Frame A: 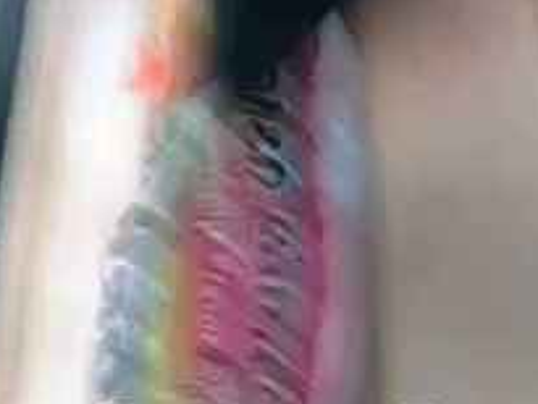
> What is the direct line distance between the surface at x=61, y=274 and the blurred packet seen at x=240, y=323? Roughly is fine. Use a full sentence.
The estimated distance from the blurred packet seen at x=240, y=323 to the surface at x=61, y=274 is 15 centimetres.
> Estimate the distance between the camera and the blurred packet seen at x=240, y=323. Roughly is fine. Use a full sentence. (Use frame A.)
Relative to the camera, the blurred packet seen at x=240, y=323 sits at a depth of 13 centimetres.
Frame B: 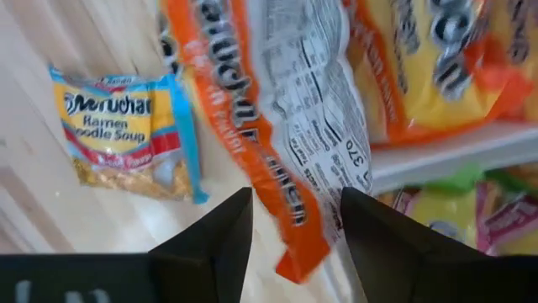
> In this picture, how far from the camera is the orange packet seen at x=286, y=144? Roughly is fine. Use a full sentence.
The distance from the camera to the orange packet seen at x=286, y=144 is 10 centimetres.
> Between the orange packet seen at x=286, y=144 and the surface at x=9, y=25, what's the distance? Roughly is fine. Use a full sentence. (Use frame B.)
The Euclidean distance from the orange packet seen at x=286, y=144 to the surface at x=9, y=25 measures 31 centimetres.
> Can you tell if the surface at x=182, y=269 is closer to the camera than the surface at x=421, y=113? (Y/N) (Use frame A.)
Y
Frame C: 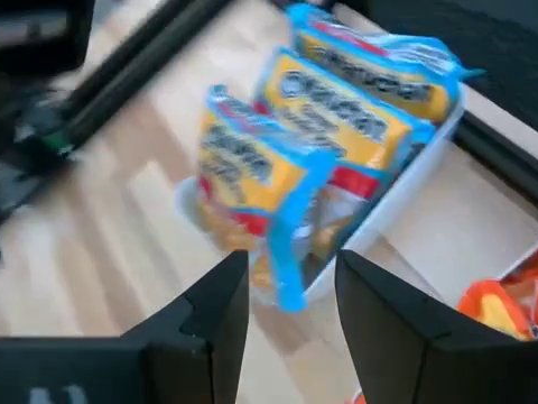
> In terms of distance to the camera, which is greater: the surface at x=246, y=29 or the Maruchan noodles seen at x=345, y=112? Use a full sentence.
Between the surface at x=246, y=29 and the Maruchan noodles seen at x=345, y=112, the object deeper in the scene is the surface at x=246, y=29.
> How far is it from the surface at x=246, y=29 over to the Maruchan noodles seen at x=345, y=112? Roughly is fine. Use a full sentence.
Taking depth into account, the surface at x=246, y=29 and the Maruchan noodles seen at x=345, y=112 are 25 centimetres apart.
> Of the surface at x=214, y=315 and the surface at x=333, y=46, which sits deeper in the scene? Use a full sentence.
Comparing the surface at x=214, y=315 with the surface at x=333, y=46, the object at greater depth is the surface at x=333, y=46.
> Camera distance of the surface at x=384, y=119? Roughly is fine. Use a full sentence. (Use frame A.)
From the lens, the surface at x=384, y=119 is about 24 centimetres away.
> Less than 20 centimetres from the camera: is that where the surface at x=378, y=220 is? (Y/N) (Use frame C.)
N
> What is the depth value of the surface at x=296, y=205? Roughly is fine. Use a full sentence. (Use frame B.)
The distance between the camera and the surface at x=296, y=205 comes out to 9 centimetres.
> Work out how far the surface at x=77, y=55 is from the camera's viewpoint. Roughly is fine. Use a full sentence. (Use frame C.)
Judging by eye, the surface at x=77, y=55 is 17 centimetres from the camera.
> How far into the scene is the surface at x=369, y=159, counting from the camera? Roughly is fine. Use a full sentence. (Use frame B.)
The distance between the camera and the surface at x=369, y=159 comes out to 13 centimetres.
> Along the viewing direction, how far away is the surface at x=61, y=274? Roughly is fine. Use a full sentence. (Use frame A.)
The surface at x=61, y=274 sits 27 centimetres from the camera.
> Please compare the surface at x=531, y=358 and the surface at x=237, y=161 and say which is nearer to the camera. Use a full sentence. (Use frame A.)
The nearer to the camera, of the surface at x=531, y=358 and the surface at x=237, y=161, is the surface at x=237, y=161.
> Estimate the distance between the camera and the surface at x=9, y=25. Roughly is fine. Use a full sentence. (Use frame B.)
From the lens, the surface at x=9, y=25 is about 25 centimetres away.
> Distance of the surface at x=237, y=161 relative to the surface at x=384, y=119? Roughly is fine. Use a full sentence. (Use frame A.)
The actual distance between the surface at x=384, y=119 and the surface at x=237, y=161 is close to 11 centimetres.
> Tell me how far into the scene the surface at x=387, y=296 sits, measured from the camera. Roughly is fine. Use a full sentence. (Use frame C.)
The depth of the surface at x=387, y=296 is 7 centimetres.
